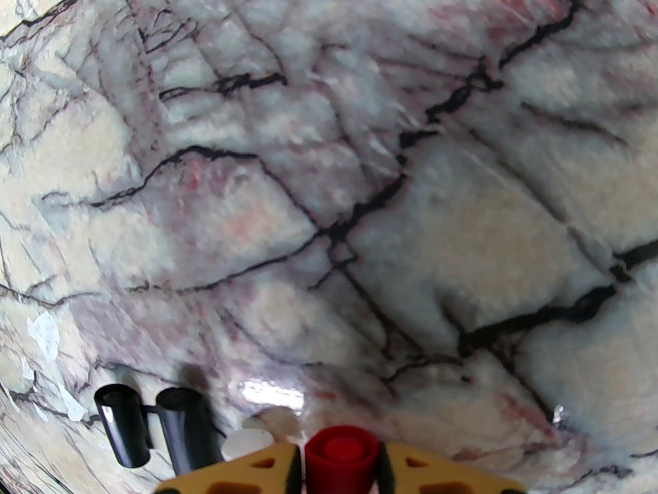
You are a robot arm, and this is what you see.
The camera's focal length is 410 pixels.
Say whether the white cap near [245, 441] is left of the gripper. Return a boolean. true
Quick one: fingertip distance to the red pen cap near [342, 454]? 0.007 m
